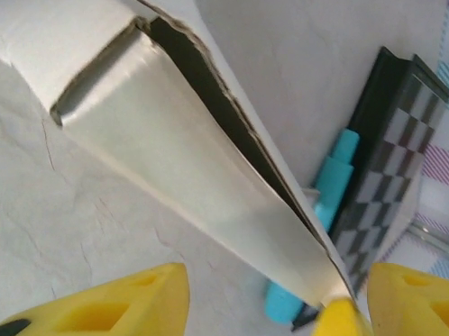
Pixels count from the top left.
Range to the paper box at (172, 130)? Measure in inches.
3.2 inches
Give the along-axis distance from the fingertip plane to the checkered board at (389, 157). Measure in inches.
12.5 inches
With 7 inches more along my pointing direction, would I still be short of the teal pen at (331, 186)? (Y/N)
Y
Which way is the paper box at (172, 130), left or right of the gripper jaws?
left
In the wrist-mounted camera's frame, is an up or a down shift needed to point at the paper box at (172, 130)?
up
